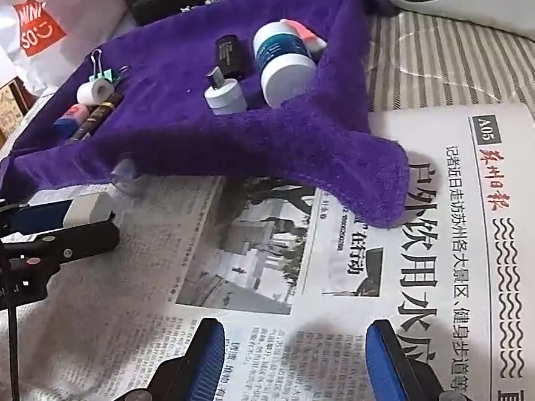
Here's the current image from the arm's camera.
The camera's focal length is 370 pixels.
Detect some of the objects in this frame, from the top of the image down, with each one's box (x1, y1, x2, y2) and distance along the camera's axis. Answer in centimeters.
- small white container: [253, 20, 317, 108], 19.2 cm
- binder clip: [88, 48, 119, 86], 36.8 cm
- white tape roll: [77, 77, 114, 106], 31.3 cm
- small white container: [204, 79, 248, 116], 22.1 cm

